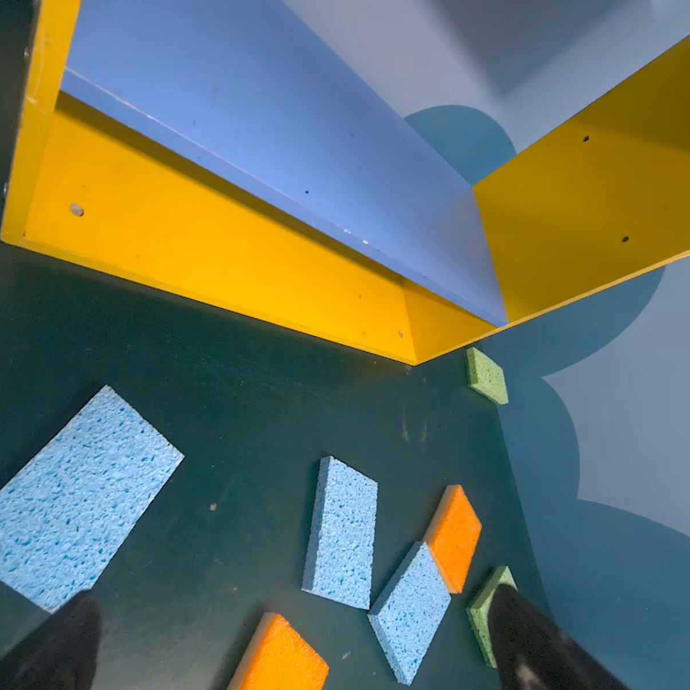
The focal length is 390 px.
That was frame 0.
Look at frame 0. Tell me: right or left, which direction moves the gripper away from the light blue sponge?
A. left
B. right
B
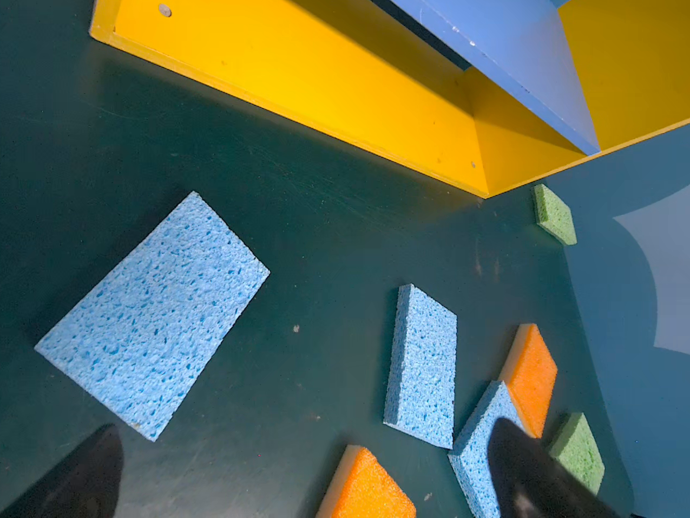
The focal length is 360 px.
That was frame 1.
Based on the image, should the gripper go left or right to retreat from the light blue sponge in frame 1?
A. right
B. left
B
